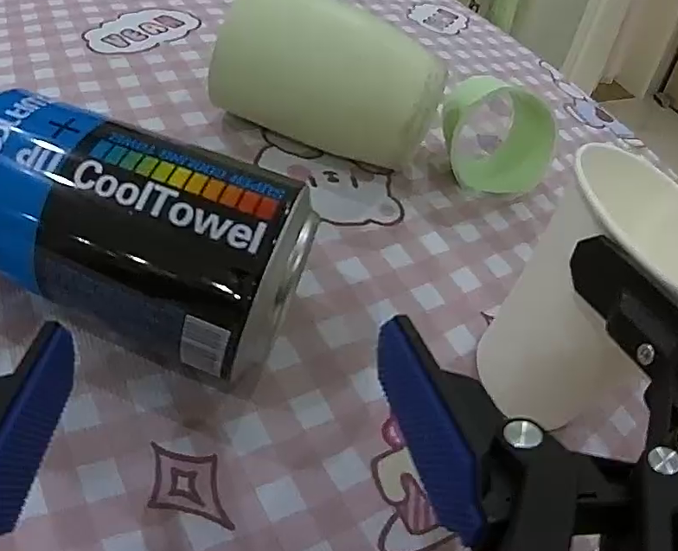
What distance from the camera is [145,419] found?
0.156 metres

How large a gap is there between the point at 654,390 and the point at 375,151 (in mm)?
174

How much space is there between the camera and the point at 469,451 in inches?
3.25

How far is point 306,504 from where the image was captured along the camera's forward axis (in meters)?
0.154

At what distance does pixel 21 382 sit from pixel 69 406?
0.245 ft

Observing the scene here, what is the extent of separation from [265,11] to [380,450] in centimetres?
18.8

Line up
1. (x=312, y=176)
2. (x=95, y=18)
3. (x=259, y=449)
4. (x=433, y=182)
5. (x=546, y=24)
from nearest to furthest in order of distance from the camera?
(x=259, y=449)
(x=312, y=176)
(x=433, y=182)
(x=95, y=18)
(x=546, y=24)

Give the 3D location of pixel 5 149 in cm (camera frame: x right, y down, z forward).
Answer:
(-9.6, -3.5, 13.0)

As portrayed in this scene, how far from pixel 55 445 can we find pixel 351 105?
183mm

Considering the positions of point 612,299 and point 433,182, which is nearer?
point 612,299

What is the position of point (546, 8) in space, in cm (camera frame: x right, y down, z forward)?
(94.4, -107.2, 196.1)

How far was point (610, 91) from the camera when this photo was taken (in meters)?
2.693

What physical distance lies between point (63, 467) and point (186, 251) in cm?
7.7

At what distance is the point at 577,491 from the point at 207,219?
0.106 metres

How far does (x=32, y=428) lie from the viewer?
8.3 cm

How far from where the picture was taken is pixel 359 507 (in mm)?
158

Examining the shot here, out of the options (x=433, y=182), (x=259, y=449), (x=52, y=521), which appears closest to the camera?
(x=52, y=521)

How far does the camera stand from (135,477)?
0.468 ft

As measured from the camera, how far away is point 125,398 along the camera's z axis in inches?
6.24

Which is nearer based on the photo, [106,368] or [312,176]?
[106,368]

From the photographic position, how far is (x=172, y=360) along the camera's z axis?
0.151 m

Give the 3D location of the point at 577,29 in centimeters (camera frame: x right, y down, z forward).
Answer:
(104.0, -94.2, 189.1)
